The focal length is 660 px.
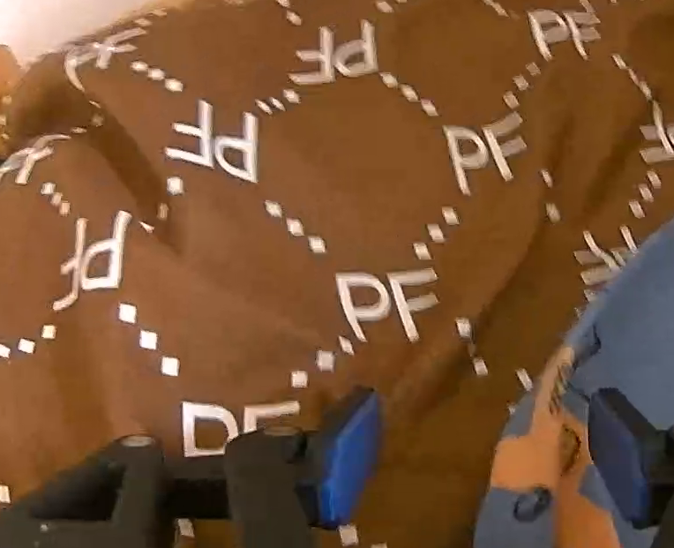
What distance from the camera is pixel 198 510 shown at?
0.10 meters

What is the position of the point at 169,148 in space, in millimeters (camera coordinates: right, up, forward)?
(-55, 39, 204)

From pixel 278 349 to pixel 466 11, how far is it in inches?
6.67

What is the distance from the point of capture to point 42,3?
36.9cm

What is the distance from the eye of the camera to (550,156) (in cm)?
23.8

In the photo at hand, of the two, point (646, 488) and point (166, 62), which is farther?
point (166, 62)

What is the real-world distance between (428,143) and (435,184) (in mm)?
18

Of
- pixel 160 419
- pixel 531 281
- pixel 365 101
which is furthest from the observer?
pixel 365 101

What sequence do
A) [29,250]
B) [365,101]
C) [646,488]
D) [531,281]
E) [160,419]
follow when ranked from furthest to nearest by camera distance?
1. [365,101]
2. [531,281]
3. [29,250]
4. [160,419]
5. [646,488]

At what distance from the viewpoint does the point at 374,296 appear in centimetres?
20.3

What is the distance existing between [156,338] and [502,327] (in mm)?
106

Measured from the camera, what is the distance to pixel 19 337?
0.17m

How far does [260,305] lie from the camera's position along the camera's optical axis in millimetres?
188

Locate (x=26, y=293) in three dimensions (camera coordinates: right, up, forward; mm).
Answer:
(-95, -7, 183)

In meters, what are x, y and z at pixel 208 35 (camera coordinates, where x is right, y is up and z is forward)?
(-0.052, 0.088, 0.235)

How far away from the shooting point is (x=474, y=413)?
18.2 cm

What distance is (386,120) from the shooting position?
237 mm

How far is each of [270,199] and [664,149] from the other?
6.59 inches

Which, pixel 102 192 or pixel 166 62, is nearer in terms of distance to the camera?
pixel 102 192

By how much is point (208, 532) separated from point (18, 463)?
0.06m

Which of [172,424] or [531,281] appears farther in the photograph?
[531,281]

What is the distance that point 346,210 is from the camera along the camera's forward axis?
0.22 metres

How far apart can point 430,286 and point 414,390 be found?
39mm
